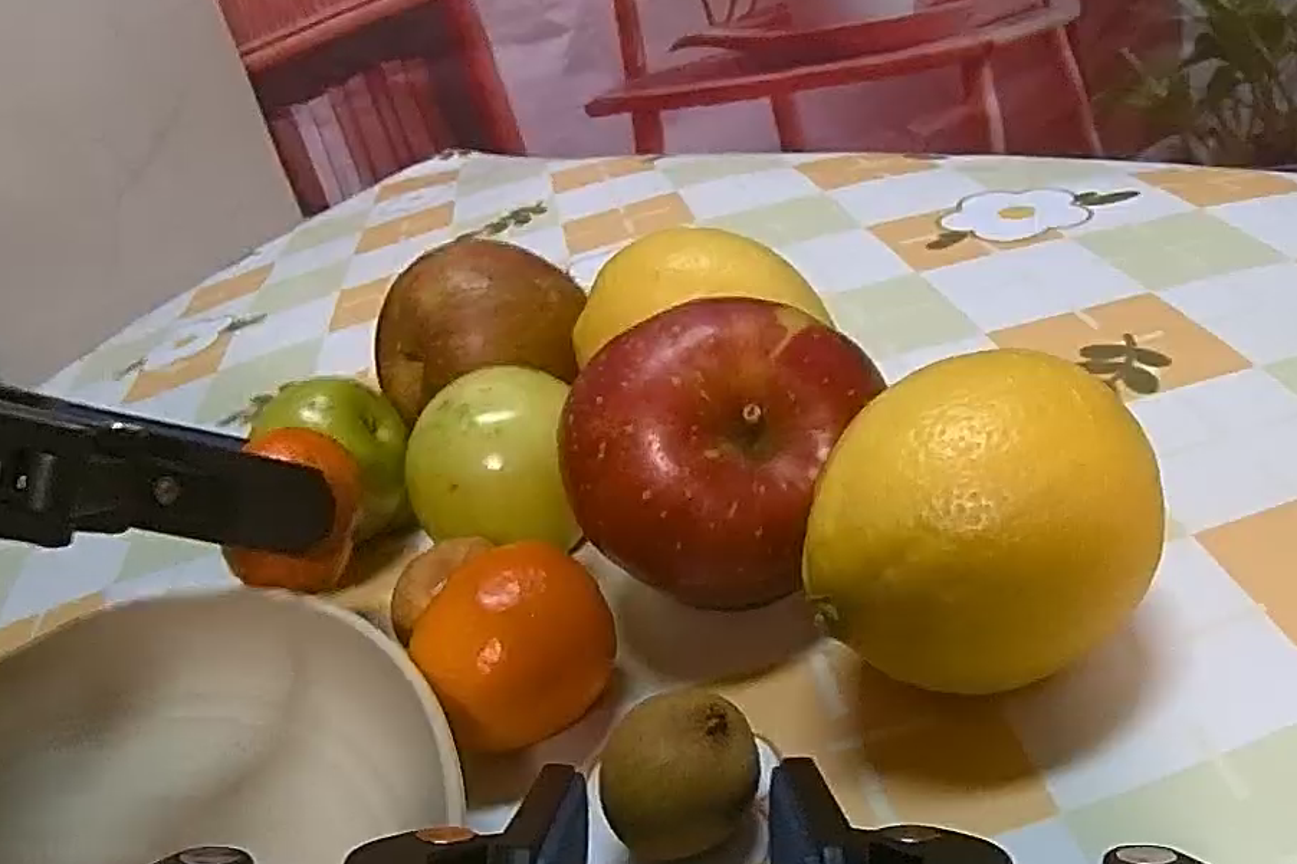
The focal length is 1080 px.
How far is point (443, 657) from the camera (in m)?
0.19
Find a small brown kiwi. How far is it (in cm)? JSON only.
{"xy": [679, 759], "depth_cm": 14.0}
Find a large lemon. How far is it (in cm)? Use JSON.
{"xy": [982, 538], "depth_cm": 15.5}
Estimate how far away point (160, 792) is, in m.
0.21
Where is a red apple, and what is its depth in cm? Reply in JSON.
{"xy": [703, 421], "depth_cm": 19.7}
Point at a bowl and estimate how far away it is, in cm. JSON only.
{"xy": [272, 726], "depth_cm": 21.4}
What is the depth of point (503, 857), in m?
0.10
